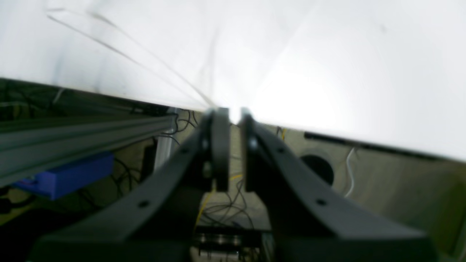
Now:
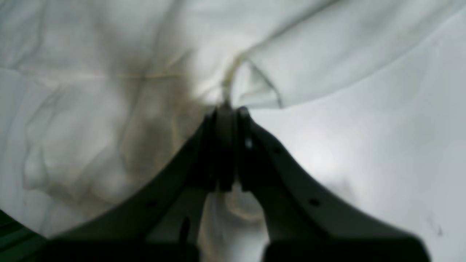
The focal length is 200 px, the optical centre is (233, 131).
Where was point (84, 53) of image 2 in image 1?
out of view
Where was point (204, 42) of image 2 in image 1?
out of view
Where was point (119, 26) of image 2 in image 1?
out of view
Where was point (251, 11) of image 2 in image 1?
out of view
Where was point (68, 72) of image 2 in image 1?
out of view
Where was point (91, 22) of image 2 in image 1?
out of view
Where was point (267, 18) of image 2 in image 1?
out of view
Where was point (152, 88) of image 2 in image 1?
out of view
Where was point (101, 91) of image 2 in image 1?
out of view
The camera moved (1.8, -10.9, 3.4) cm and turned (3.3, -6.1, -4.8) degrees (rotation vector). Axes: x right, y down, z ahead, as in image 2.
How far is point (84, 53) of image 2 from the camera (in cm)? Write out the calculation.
Same point in image 1: out of view, so can't triangulate
Depth ~ 13.7 cm
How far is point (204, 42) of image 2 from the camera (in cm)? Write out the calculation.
Same point in image 1: out of view, so can't triangulate
Depth ~ 12.9 cm
